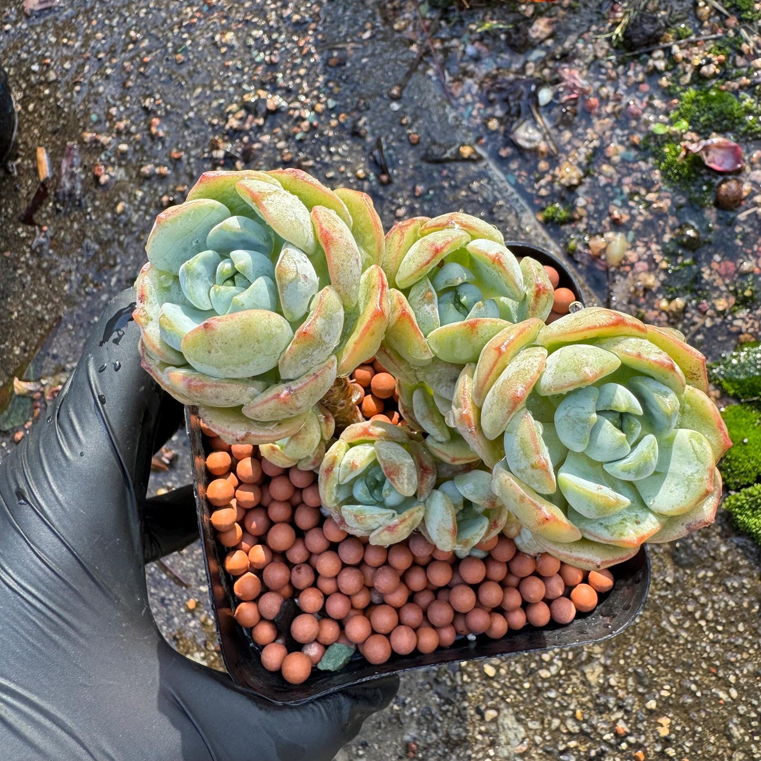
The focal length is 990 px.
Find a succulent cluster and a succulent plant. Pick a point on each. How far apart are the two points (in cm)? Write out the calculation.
Succulent cluster: at (450, 357), depth ≈ 18.5 cm
Succulent plant: at (262, 301), depth ≈ 17.2 cm
Gap in the image plane ≈ 3.5 cm
Depth gap = 18.5 − 17.2 = 1.3 cm
Distance = √(gap in the image plane² + depth gap²) = √(3.5² + 1.3²) = 3.7 cm
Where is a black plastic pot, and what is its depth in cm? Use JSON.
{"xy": [357, 668], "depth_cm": 23.3}
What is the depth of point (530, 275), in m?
0.19
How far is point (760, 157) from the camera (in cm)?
34.2
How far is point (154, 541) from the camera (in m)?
0.29
